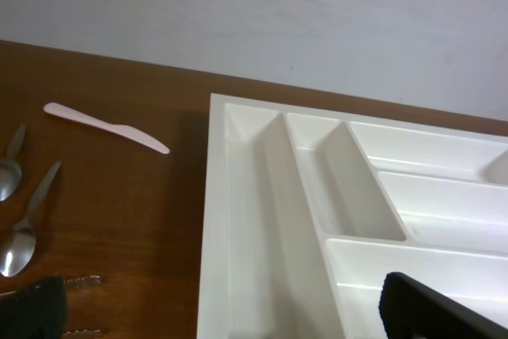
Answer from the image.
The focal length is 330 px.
Before grasping the spoon at (15, 247), does the gripper need to go left? True or false? true
What's the approach-axis offset to the spoon at (15, 247) from the fingertips? Use mm. Digits only. 132
